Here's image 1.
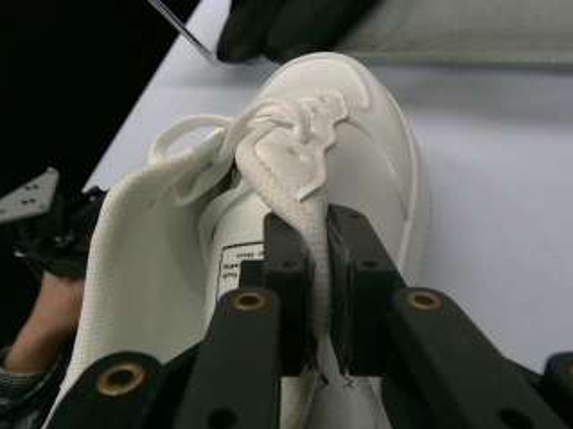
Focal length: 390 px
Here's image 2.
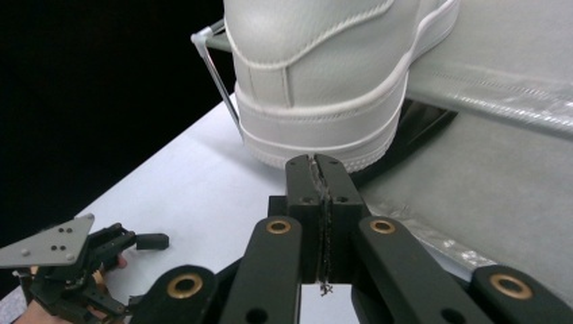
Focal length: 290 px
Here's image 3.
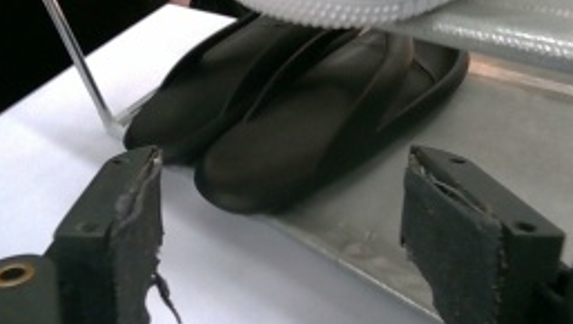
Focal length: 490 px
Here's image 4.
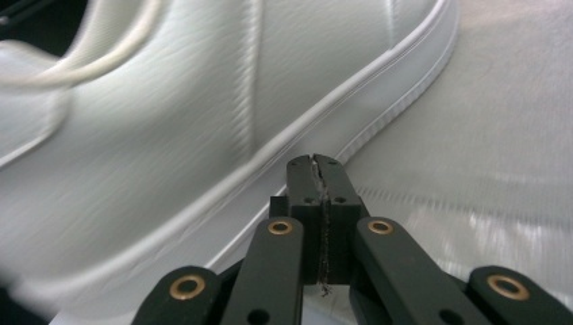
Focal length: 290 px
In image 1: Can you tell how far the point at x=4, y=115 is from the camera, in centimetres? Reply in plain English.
The camera is separated from the point at x=4, y=115 by 108.2 centimeters.
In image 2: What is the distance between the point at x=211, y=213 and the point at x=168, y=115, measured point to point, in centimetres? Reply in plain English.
A string stretched from the point at x=211, y=213 to the point at x=168, y=115 would measure 97.5 centimeters.
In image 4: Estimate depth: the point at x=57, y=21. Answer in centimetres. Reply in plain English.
From the lens, the point at x=57, y=21 is about 95.7 centimeters away.
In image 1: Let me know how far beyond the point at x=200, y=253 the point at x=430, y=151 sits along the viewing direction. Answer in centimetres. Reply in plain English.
The front-to-back separation from the point at x=200, y=253 back to the point at x=430, y=151 is 10.8 centimeters.
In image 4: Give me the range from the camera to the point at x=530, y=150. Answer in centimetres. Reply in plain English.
From the lens, the point at x=530, y=150 is about 10.3 centimeters away.
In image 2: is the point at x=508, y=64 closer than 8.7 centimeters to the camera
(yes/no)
no
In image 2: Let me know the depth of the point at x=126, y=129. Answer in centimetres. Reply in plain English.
Along the camera's viewing axis, the point at x=126, y=129 is 117.3 centimeters out.
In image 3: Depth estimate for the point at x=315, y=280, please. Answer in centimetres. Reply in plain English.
The depth at the point at x=315, y=280 is 31.8 centimeters.
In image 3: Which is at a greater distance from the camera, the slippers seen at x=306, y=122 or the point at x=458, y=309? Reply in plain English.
Checking the slippers seen at x=306, y=122 against the point at x=458, y=309, the farther from the camera turns out to be the slippers seen at x=306, y=122.
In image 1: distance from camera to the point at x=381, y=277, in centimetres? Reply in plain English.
Measured from the camera, the point at x=381, y=277 is 7.7 centimeters away.
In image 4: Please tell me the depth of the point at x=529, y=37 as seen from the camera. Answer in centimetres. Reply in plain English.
The range from the camera to the point at x=529, y=37 is 13.6 centimeters.
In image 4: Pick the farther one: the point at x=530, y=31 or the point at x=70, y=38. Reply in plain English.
Seen from the camera, of the point at x=530, y=31 and the point at x=70, y=38 the further one is the point at x=70, y=38.
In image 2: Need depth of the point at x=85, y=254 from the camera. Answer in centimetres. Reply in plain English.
In camera coordinates, the point at x=85, y=254 has a depth of 33.5 centimeters.
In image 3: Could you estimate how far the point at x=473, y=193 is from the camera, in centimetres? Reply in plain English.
From the look of it, the point at x=473, y=193 is 8.5 centimeters from the camera.
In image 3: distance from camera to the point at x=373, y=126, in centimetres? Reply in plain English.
The depth at the point at x=373, y=126 is 36.2 centimeters.
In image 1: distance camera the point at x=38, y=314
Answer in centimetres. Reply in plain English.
The estimated depth of the point at x=38, y=314 from the camera is 42.9 centimeters.
